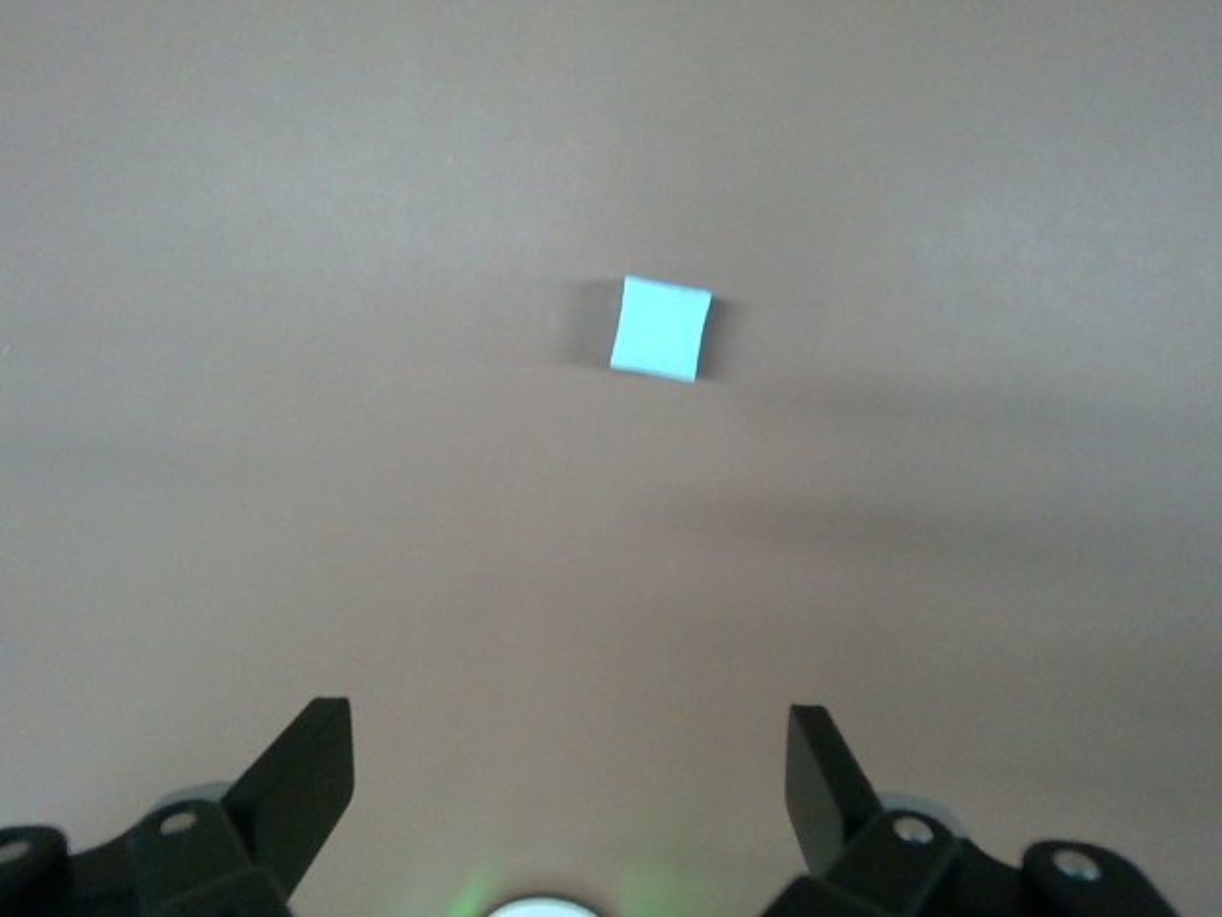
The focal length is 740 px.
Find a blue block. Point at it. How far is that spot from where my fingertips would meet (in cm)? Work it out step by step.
Where the fingertips would meet: pixel (570, 746), depth: about 16.4 cm
Blue block: pixel (663, 316), depth: about 49.2 cm
Ahead = object depth - fingertip depth = 49.2 - 16.4 = 32.8 cm
Right of the fingertips: about 4.1 cm
Down from the fingertips: about -16.2 cm
Distance = sqrt(ahead^2 + right^2 + down^2) = sqrt(32.8^2 + 4.1^2 + (-16.2)^2) = 36.8 cm
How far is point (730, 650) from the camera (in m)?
0.612
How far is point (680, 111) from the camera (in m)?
0.523
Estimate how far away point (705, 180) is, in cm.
53.3
